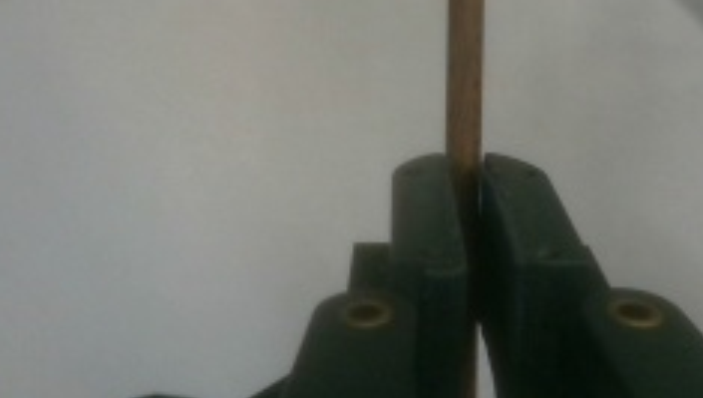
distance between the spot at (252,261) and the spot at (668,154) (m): 0.116
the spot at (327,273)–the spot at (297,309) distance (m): 0.012
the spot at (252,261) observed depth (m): 0.171
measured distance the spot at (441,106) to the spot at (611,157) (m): 0.049
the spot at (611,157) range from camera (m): 0.173
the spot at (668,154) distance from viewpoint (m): 0.172
